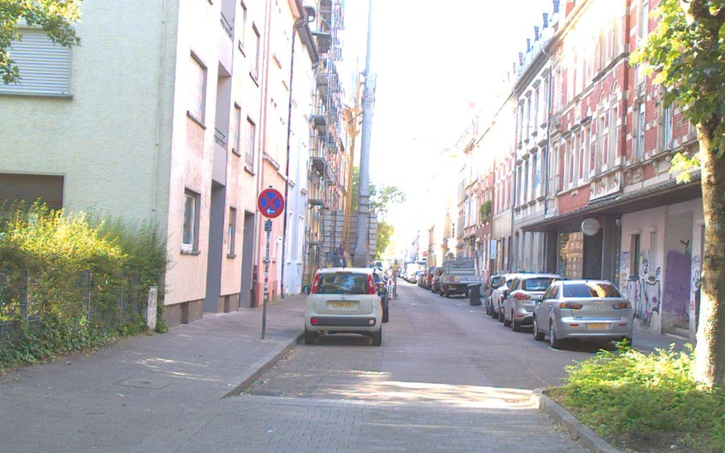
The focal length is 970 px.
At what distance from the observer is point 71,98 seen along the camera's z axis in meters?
19.0

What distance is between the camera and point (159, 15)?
19.0 meters

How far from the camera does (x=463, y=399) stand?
1198cm

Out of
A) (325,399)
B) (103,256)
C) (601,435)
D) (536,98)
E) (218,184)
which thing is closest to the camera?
(601,435)

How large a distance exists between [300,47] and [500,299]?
16837 millimetres

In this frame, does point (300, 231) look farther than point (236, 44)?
Yes

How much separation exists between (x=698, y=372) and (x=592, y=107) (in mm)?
27941

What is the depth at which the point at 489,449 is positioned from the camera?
819cm

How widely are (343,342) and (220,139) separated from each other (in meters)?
7.75

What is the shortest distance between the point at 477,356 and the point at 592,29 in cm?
2339

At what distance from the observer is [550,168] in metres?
46.5

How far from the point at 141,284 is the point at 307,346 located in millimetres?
3770

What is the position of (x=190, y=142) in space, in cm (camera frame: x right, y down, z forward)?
(-363, -170, 2046)

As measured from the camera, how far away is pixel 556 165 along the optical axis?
150 ft

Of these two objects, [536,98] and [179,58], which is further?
[536,98]

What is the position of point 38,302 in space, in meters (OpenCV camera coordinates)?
(-4.10, 0.91, 12.23)

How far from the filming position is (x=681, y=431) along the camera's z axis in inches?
350

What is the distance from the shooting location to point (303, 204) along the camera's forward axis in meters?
47.1

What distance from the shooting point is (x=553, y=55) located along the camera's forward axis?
4731 cm

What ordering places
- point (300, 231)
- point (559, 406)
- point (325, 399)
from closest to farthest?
point (559, 406), point (325, 399), point (300, 231)

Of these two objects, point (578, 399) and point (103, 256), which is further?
point (103, 256)

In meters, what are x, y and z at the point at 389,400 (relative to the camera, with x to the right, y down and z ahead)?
(0.32, 2.02, 11.81)

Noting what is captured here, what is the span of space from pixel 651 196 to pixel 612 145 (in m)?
9.32
